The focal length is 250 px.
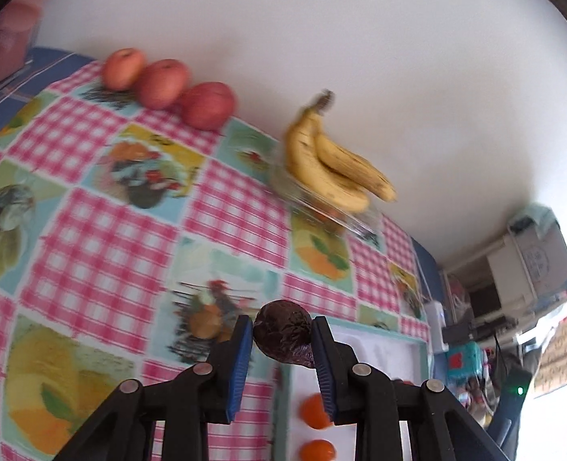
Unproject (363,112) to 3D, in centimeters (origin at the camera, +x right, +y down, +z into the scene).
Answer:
(13.7, -20.7, 37.9)

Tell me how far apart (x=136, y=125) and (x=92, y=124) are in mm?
60

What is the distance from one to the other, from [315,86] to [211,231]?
0.941ft

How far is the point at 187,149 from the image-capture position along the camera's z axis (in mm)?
289

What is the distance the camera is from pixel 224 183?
0.29 meters

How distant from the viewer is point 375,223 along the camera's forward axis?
35.7 centimetres

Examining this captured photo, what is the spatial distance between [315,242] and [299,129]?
152 mm

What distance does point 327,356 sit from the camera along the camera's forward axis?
0.08 meters

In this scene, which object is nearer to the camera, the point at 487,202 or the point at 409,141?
the point at 409,141

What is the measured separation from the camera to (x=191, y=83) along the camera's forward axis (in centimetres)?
34.0

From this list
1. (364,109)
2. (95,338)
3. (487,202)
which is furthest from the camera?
(487,202)

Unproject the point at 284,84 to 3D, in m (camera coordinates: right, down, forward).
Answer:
(0.003, -0.237, 0.353)

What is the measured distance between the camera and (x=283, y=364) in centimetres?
21.0

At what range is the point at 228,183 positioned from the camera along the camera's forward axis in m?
0.30

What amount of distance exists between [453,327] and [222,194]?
1.684 ft

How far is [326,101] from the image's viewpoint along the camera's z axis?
0.28 m

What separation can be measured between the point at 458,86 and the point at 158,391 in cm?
52.5

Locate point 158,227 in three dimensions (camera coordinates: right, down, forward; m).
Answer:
(-0.119, -0.006, 0.216)

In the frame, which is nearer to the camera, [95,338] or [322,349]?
[322,349]

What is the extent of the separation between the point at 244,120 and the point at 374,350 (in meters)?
0.42

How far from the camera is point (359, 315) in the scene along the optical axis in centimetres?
31.8

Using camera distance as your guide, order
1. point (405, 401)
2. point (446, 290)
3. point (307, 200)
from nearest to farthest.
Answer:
1. point (405, 401)
2. point (307, 200)
3. point (446, 290)

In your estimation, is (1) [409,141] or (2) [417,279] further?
(2) [417,279]
